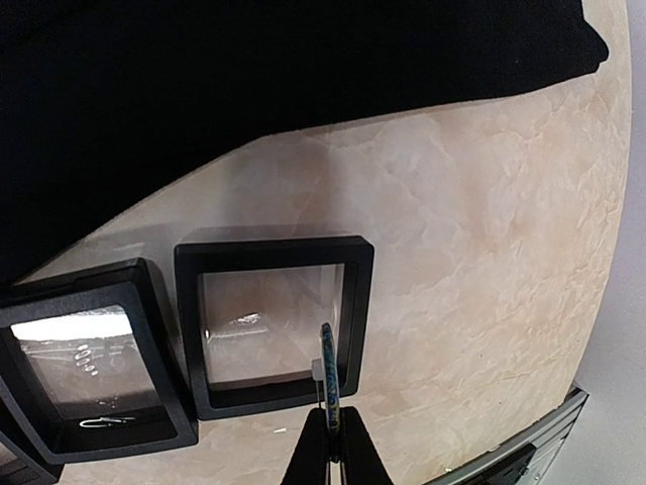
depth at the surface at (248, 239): 11.4 centimetres
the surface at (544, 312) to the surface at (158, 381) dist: 23.1 centimetres
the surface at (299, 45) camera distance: 8.9 centimetres
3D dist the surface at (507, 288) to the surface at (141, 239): 18.0 centimetres
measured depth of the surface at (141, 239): 10.1 centimetres
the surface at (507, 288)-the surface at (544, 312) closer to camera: the surface at (507, 288)
